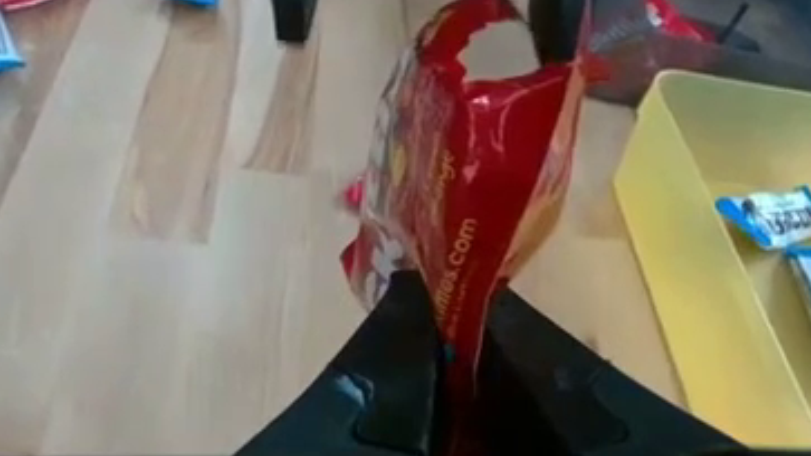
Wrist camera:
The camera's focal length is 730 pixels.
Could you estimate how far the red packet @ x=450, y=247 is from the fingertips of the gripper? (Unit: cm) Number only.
2.3

